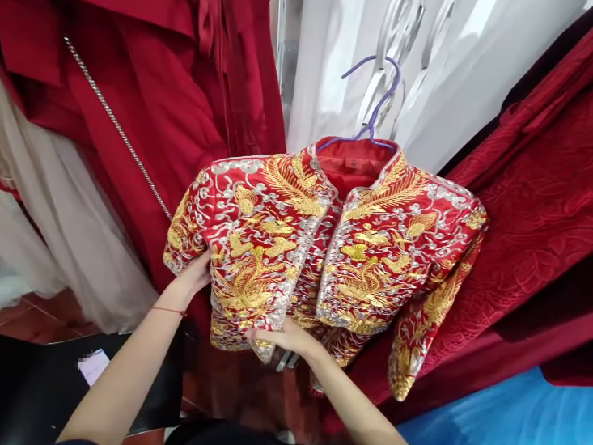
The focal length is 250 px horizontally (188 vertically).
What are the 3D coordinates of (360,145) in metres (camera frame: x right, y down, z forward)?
(0.083, -0.133, 0.318)

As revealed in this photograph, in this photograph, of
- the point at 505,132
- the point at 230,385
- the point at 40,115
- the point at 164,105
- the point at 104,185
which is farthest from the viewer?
the point at 230,385

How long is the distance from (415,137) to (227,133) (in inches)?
16.40

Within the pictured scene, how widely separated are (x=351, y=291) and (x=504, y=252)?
0.273m

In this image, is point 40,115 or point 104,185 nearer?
point 40,115

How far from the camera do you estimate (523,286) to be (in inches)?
11.71

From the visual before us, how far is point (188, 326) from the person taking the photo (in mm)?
1128

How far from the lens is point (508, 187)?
31.8 cm

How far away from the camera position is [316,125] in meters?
0.620

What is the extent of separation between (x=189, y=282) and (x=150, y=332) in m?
0.097

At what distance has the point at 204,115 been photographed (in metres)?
0.434

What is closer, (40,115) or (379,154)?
(379,154)

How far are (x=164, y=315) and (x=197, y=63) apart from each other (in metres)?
0.522

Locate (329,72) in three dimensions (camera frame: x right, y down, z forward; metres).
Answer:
(0.072, -0.432, 0.521)

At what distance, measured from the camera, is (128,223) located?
0.657 meters

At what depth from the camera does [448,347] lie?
39.7 centimetres

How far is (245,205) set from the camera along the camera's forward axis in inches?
14.03

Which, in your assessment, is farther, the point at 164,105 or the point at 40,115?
the point at 40,115

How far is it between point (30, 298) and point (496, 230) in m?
2.332

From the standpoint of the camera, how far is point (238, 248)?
0.399 meters

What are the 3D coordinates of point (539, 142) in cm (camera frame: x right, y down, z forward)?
(29.2, -12.8, 29.2)

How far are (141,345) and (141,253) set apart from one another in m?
0.448

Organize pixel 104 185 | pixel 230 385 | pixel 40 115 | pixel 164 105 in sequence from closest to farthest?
pixel 164 105 < pixel 40 115 < pixel 104 185 < pixel 230 385
